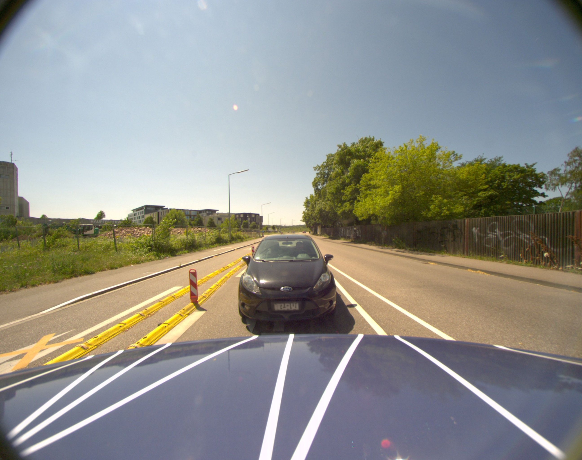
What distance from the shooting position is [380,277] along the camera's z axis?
23.9 ft

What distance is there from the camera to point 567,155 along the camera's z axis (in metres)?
46.2

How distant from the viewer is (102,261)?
10604 millimetres

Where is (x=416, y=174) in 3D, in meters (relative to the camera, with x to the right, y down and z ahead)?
(9.14, -4.24, 14.98)

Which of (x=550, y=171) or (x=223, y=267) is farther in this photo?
(x=550, y=171)

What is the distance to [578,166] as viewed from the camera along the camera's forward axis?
149 ft

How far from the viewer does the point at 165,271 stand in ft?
28.5

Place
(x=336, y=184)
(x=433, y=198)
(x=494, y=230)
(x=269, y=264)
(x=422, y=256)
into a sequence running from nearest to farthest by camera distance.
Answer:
(x=269, y=264)
(x=494, y=230)
(x=422, y=256)
(x=433, y=198)
(x=336, y=184)

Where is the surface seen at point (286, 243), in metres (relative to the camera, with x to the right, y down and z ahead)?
(-0.14, 0.26, 4.70)

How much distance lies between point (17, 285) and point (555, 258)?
1731cm

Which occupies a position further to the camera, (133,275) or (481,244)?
(481,244)

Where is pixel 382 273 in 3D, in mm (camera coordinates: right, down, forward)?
(3510, 1610, 7954)

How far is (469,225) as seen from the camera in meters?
10.7

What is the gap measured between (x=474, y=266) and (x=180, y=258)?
1529 centimetres

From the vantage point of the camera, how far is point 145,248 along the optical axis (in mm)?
11702

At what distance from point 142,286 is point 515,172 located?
215 ft

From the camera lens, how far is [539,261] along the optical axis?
304 inches

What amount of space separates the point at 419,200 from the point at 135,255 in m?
18.3

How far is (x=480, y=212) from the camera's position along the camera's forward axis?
161ft

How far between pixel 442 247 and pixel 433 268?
159 inches

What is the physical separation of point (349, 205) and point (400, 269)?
13.6m

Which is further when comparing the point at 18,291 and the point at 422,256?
the point at 422,256

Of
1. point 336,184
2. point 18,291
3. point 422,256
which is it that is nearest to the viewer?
point 18,291
